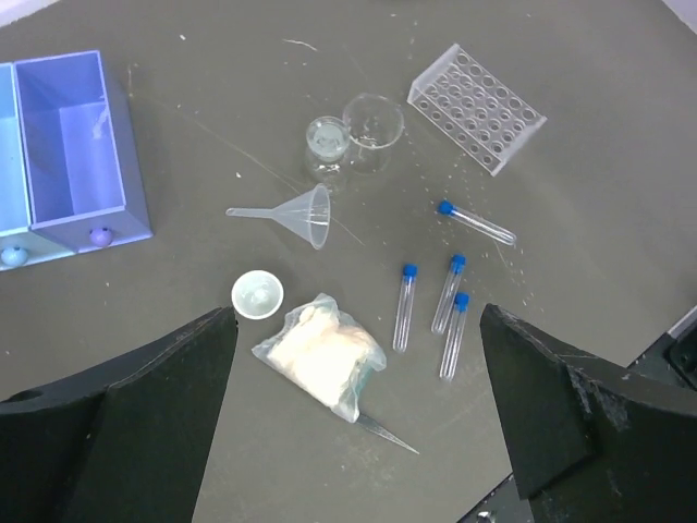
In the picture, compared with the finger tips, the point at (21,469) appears lower.
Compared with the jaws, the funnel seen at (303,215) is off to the left.
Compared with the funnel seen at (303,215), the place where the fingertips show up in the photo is lower.
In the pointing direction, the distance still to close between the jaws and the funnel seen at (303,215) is 0.202 meters.
